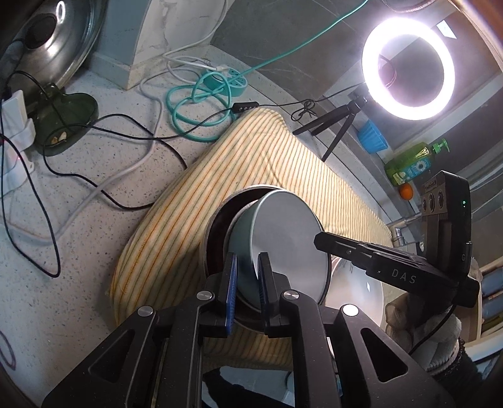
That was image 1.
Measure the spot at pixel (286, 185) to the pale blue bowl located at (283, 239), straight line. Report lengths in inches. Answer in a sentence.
The straight-line distance between the spot at pixel (286, 185) and the pale blue bowl located at (283, 239) is 6.5 inches.
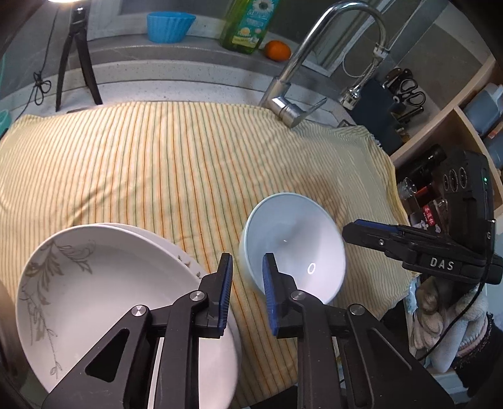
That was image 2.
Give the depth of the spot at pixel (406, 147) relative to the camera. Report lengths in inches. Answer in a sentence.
The distance between the camera and the spot at pixel (406, 147) comes out to 14.8 inches.
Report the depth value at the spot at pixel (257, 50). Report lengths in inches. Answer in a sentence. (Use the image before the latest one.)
Along the camera's viewing axis, the spot at pixel (257, 50) is 15.7 inches out.
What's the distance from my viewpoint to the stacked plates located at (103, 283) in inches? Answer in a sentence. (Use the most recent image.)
The stacked plates located at (103, 283) lie at roughly 4.4 inches from the camera.
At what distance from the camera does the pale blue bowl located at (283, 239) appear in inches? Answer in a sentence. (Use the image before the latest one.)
The pale blue bowl located at (283, 239) sits 6.7 inches from the camera.
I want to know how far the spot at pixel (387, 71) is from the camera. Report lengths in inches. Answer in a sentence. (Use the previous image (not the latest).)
The depth of the spot at pixel (387, 71) is 10.1 inches.
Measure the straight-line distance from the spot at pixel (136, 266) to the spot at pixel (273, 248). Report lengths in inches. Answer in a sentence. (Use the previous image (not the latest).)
The distance separating the spot at pixel (136, 266) and the spot at pixel (273, 248) is roughly 5.3 inches.
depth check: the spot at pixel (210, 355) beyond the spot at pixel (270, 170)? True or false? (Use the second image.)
False.
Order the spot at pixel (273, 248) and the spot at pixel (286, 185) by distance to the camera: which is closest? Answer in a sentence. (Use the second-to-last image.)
Depth-wise, of the spot at pixel (273, 248) and the spot at pixel (286, 185), the nearer is the spot at pixel (273, 248).
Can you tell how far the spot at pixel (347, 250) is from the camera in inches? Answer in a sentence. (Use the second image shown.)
The distance between the camera and the spot at pixel (347, 250) comes out to 10.5 inches.
